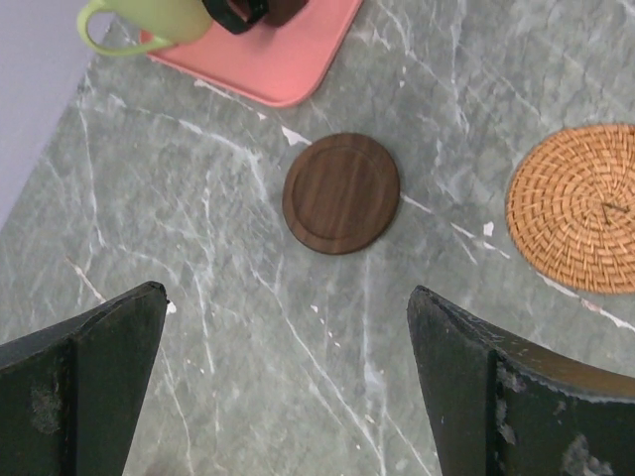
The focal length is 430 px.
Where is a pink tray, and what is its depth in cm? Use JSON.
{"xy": [269, 63], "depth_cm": 35.9}
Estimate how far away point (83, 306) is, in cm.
41.6
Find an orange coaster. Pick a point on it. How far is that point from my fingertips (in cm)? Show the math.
Where the fingertips would meet: pixel (284, 291), depth ≈ 14.9 cm
Orange coaster: pixel (613, 195), depth ≈ 23.5 cm
Forward = object depth − fingertip depth = 23.5 − 14.9 = 8.6 cm
Right of the fingertips ≈ 17.9 cm
Down from the fingertips ≈ -4.2 cm
Straight-line distance = √(forward² + right² + down²) = √(8.6² + 17.9² + (-4.2)²) = 20.3 cm
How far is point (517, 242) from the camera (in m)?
0.254
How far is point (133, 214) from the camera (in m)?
0.406
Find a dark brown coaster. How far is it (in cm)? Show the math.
Pixel: (341, 180)
Edge pixels: (341, 134), (341, 253)
Apparent size = 253 − 134 = 119 px
Physical size ≈ 8.8 cm
Depth = focal length × physical size ÷ apparent size = 430 × 8.8 ÷ 119 = 31.8 cm
